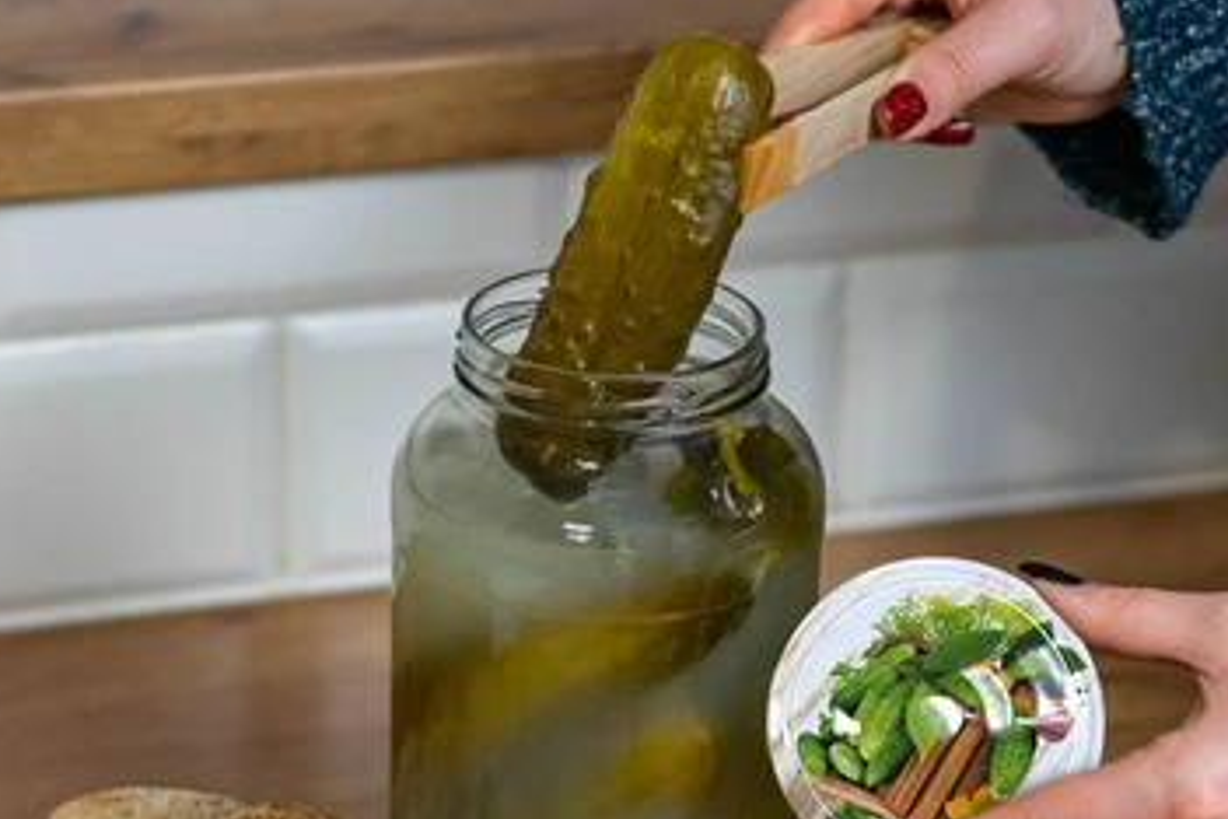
range offset point [1159, 75] behind the jar lid at [925, 705]:
0.24 m
lens-to-glass jar at [600, 687] distance:
1.45 m
point [981, 190] distance to camera:
1.92 m
point [323, 47] distance from viewpoint:
1.77 m
